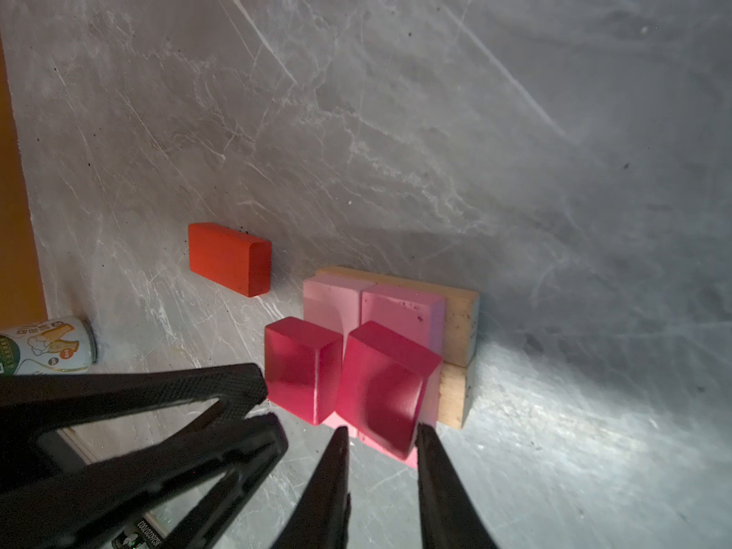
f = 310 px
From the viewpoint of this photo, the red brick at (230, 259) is 18.3 centimeters away.
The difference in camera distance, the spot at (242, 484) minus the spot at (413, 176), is -3.5 centimeters.
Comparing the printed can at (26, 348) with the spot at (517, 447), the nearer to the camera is the spot at (517, 447).
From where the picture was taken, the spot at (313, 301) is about 13.1 centimeters away.
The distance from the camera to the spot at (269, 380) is 13.1 centimeters.
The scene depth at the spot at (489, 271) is 11.8 centimeters.
